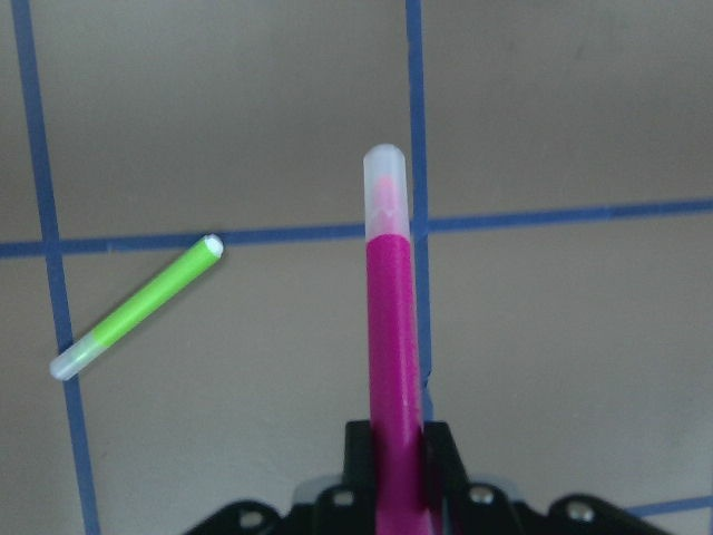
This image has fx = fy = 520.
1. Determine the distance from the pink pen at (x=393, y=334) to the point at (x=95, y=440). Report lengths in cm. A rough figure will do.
29
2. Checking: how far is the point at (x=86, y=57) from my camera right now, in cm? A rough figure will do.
32
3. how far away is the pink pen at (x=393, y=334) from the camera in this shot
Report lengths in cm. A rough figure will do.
16
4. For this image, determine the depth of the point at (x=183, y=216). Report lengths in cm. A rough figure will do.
34
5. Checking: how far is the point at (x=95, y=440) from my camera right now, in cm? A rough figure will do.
35
